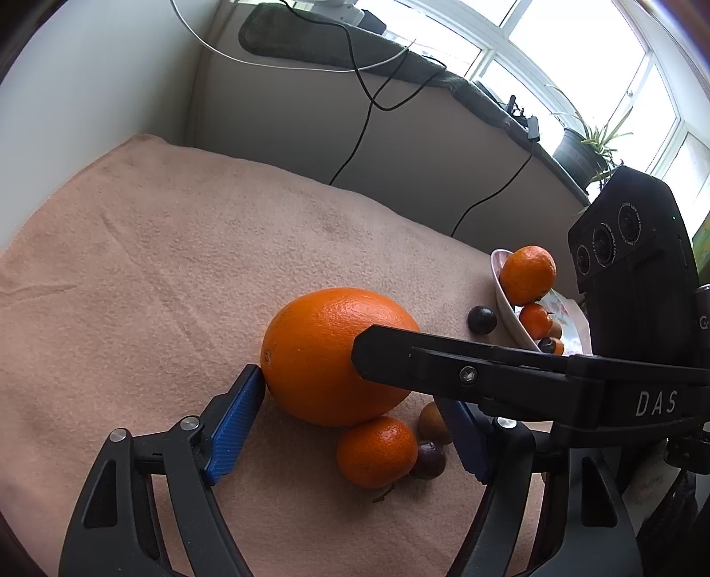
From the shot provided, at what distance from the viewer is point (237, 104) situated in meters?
0.305

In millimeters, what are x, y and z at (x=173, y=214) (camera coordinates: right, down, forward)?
(-130, -59, 164)

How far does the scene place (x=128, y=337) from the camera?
10.4 cm

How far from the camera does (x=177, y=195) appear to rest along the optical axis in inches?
6.95

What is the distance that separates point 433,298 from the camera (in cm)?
22.5

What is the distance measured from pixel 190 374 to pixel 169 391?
1.4cm

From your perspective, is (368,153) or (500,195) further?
(500,195)

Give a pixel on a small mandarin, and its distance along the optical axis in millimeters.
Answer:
(377, 451), 97 millimeters

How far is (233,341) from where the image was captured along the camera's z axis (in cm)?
13.3

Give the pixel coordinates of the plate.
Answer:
[503, 291]

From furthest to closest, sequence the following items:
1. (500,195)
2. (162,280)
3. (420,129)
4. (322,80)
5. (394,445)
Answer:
1. (500,195)
2. (420,129)
3. (322,80)
4. (162,280)
5. (394,445)

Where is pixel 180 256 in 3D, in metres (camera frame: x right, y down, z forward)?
(-0.108, -0.024, 0.148)

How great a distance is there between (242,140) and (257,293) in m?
0.323

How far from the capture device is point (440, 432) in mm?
131

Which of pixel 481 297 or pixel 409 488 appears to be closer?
pixel 409 488

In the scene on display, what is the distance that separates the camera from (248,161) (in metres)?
0.245

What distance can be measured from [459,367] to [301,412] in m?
0.064

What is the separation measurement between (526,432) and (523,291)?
22.6 centimetres

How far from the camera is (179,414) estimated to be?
9.7cm
